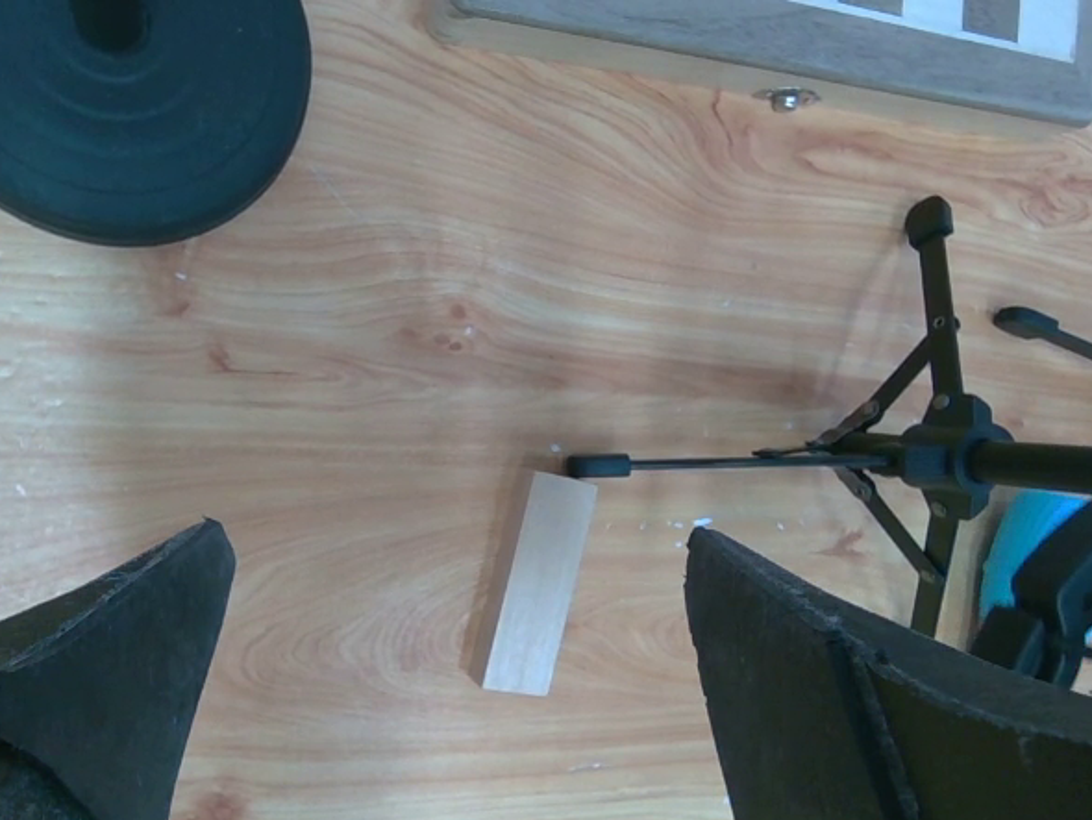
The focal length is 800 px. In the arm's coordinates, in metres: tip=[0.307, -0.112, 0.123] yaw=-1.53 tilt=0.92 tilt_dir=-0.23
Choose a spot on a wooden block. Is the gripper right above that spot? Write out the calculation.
Wooden block: pixel (546, 535)
Where the gripper would land: (334, 499)
Offset right in the image ≈ 0.071 m
Offset up in the image ≈ -0.012 m
Image right, in the arm's axes = (cos(yaw), sin(yaw)) = (cos(-1.53), sin(-1.53)) = (0.041, -0.999)
Image up, in the arm's axes = (-sin(yaw), cos(yaw)) = (0.999, 0.041)
Move = offset right × image right + offset up × image up = 0.071 × (0.041, -0.999) + (-0.012) × (0.999, 0.041) = (-0.009, -0.071) m
Target = tip + move = (0.307, -0.112) + (-0.009, -0.071) = (0.298, -0.183) m
Distance to move = √((-0.009)² + (-0.071)²) = 0.072 m
Lined up (within 0.02 m)? 0.072 ≥ 0.02, so no
